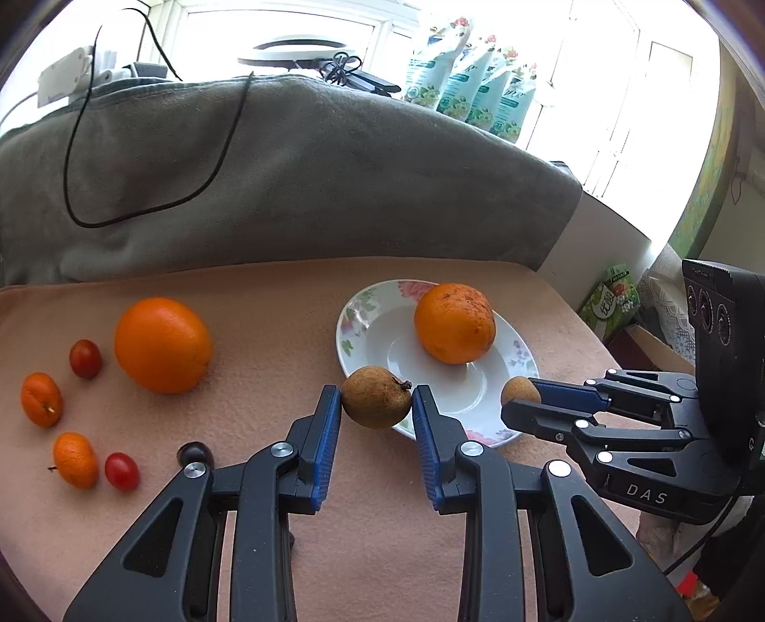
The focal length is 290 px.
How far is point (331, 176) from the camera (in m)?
0.229
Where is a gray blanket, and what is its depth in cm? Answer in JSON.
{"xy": [335, 177], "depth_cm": 23.2}
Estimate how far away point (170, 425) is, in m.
0.151
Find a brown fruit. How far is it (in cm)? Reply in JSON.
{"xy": [377, 396], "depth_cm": 11.2}
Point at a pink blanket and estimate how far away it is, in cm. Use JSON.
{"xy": [268, 306], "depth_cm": 25.1}
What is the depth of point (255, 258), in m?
0.258
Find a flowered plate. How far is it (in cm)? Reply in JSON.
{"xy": [364, 306], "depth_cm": 24.7}
